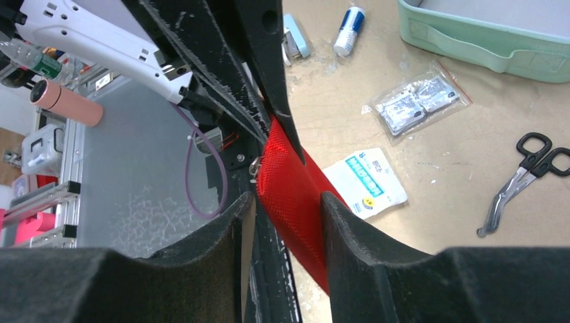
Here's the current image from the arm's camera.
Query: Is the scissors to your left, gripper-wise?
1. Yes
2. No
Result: 2
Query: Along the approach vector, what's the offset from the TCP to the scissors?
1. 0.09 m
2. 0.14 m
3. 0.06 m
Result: 2
